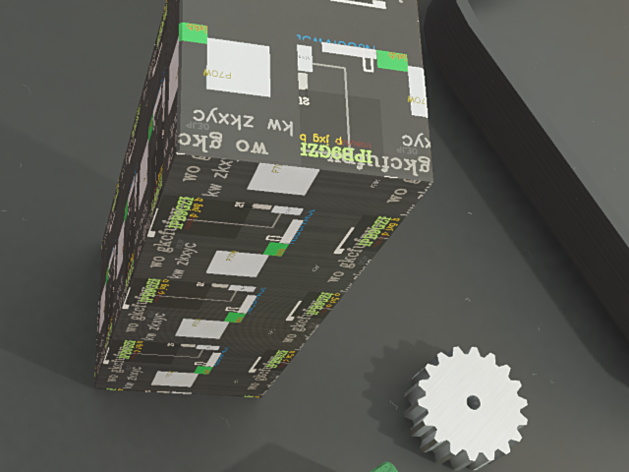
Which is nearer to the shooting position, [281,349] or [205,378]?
[281,349]

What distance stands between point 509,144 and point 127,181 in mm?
229

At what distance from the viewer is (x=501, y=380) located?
49.0 centimetres

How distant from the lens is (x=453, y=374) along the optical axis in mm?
485

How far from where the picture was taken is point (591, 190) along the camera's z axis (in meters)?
0.522

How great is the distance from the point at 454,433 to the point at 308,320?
0.379 feet

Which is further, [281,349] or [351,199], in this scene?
[281,349]

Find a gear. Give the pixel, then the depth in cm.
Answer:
[465,409], 47.9 cm

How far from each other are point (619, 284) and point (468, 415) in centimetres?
10.9

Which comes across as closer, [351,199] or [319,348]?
[351,199]

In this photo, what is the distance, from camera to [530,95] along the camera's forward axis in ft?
1.758

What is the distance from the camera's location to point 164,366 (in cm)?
43.2

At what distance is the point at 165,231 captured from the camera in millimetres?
324

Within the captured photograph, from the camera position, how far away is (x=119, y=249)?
0.405 meters

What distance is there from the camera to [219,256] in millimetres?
340

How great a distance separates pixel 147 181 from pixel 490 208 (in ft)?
0.836

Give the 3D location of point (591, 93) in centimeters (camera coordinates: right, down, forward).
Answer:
(15.0, -7.7, 59.8)

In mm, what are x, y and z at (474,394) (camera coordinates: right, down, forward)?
(70, 70, 483)
